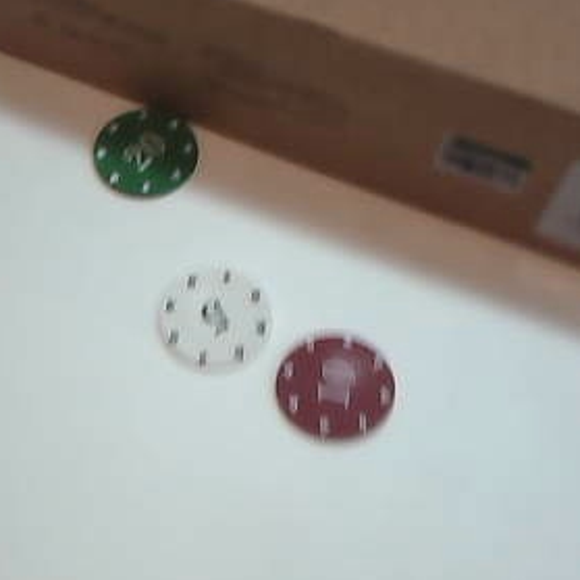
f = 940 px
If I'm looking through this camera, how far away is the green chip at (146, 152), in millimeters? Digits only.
348
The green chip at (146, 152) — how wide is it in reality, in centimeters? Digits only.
4
